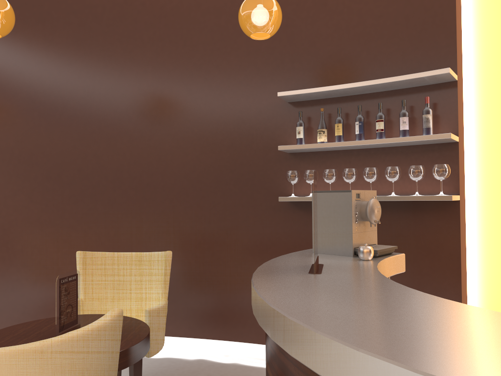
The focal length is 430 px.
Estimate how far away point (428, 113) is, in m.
3.108
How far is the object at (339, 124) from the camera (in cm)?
349.9
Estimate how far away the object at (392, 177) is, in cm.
327.4
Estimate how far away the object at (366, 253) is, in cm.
209.6
